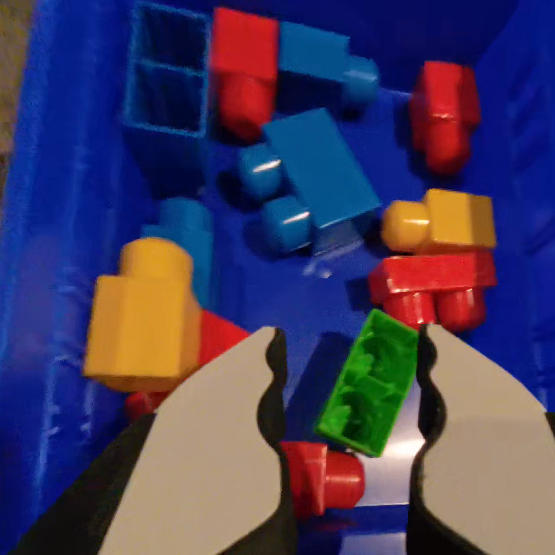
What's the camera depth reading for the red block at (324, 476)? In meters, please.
Roughly 0.180 metres.
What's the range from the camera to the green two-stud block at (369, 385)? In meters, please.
Roughly 0.190 metres.
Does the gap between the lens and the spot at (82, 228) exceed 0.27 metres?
No.
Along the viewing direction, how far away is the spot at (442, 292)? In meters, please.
Roughly 0.227 metres.
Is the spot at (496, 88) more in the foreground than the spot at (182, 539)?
No.
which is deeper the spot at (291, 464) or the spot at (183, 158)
The spot at (183, 158).
